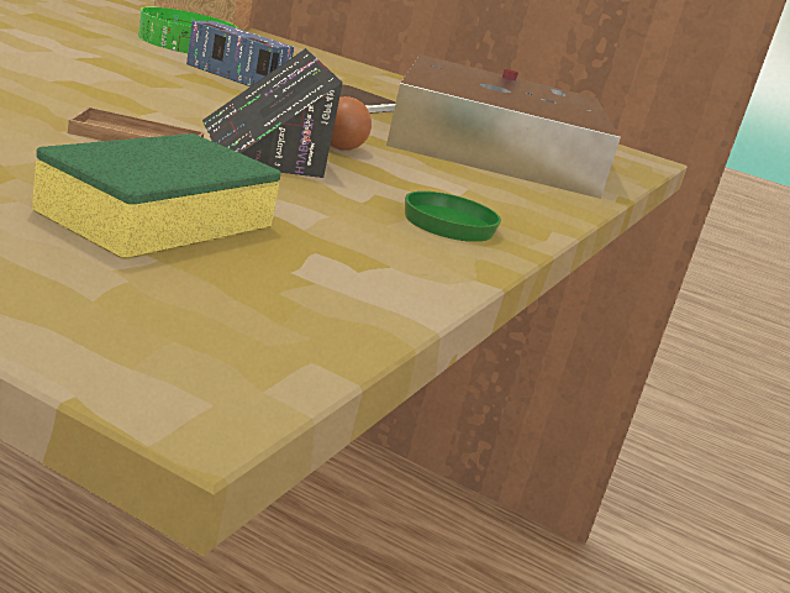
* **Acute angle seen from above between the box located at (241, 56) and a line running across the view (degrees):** 29
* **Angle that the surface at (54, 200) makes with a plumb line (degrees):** 0
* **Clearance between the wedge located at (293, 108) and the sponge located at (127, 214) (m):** 0.067
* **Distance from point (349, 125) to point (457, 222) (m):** 0.151
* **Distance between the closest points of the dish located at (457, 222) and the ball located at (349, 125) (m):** 0.109
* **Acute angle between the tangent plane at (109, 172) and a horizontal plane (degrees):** 0
